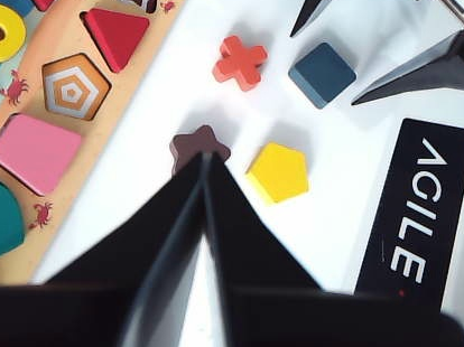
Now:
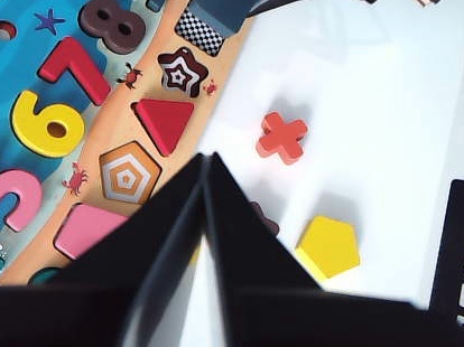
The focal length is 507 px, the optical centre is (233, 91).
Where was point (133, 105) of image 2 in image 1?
[83, 15]
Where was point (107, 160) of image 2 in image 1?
[50, 71]
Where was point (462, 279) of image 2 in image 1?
[403, 212]
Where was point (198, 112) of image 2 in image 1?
[154, 29]
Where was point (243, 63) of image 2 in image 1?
out of view
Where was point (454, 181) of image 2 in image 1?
[405, 120]
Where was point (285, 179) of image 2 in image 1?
[240, 105]
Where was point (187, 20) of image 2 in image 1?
out of view
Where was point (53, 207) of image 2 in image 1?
out of view
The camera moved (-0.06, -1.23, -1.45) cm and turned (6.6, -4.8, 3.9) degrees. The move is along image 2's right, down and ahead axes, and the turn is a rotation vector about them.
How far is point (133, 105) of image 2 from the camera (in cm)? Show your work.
In image 1: (83, 15)
Lens distortion: small
Corrected for the turn = (83, 15) rotated by (-6.6, 4.8, -3.9) degrees = (127, 84)
Shift in y = 84 - 105 = -21 px
Pixels from centre = 84 - 91 = -7 px
Depth = (focal length · move down - pixels from centre · move ahead) / shift = (507 · (-1.23) - (-7) · (-1.45)) / (-21) = (-623.61 - 10.15) / (-21) = -633.76 / (-21) = 30.2 cm
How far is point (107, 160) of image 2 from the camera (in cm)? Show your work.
In image 1: (50, 71)
Lens distortion: small
Corrected for the turn = (50, 71) rotated by (-6.6, 4.8, -3.9) degrees = (97, 140)
Shift in y = 140 - 160 = -20 px
Pixels from centre = 140 - 91 = 49 px
Depth = (focal length · move down - pixels from centre · move ahead) / shift = (507 · (-1.23) - 49 · (-1.45)) / (-20) = (-623.61 - (-71.05)) / (-20) = -552.56 / (-20) = 27.6 cm
